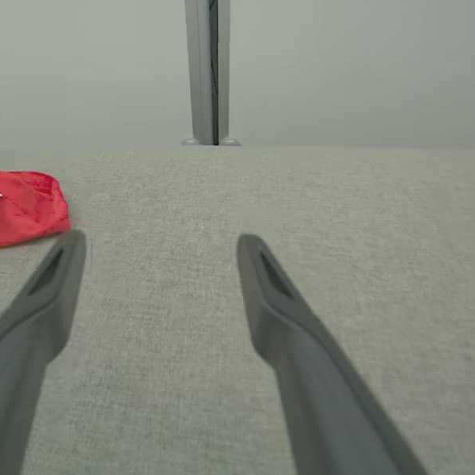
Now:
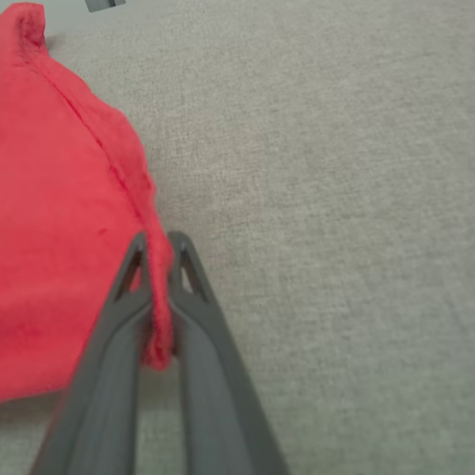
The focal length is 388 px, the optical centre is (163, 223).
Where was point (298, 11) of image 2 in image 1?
[461, 227]
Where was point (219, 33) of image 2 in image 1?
[379, 229]
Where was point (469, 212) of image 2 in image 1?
out of view
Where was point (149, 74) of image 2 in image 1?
[311, 257]
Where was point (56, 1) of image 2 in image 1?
[169, 109]
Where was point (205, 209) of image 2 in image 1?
hidden
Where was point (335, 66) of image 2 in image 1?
out of view
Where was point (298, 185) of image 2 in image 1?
out of view
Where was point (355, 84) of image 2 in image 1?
out of view
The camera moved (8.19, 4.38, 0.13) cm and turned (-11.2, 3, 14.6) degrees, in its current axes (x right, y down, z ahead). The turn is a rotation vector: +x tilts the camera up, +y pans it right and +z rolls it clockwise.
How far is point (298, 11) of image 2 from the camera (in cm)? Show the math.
Same point in image 1: (461, 227)
Lens distortion: too large to triangulate
Depth ≈ 24.4 cm
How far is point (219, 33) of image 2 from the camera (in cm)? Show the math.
Same point in image 1: (379, 229)
Lens distortion: small
With the camera's turn undone = (379, 229) rotated by (11.2, -3, -14.6) degrees = (344, 101)
Shift in x = 344 − 219 = 125 px
Pixels from centre = 344 − 163 = 181 px
Depth = (focal length × move right − pixels from centre × move ahead) ÷ shift = (388 × 8.19 − 181 × 0.13) ÷ 125 = (3177.72 − 23.53) ÷ 125 = 3154.19 ÷ 125 = 25.2 cm
